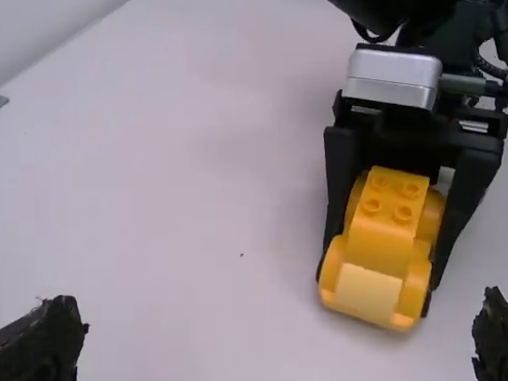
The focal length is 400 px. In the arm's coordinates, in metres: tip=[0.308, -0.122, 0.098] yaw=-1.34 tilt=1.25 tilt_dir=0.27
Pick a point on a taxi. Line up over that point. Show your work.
Taxi: pixel (386, 244)
Spot straight below the gripper: below the image
Gap right in the image ≈ 0.046 m
Gap up in the image ≈ 0.077 m
Image right, in the arm's axes = (cos(yaw), sin(yaw)) = (cos(-1.34), sin(-1.34)) = (0.229, -0.973)
Image up, in the arm's axes = (-sin(yaw), cos(yaw)) = (0.973, 0.229)
Move = gap right × image right + gap up × image up = 0.046 × (0.229, -0.973) + 0.077 × (0.973, 0.229) = (0.085, -0.027) m
Target = tip + move = (0.308, -0.122) + (0.085, -0.027) = (0.393, -0.149) m
Distance to move = √(0.085² + (-0.027)²) = 0.089 m
Lined up already (within 0.02 m)? 0.089 ≥ 0.02, so no
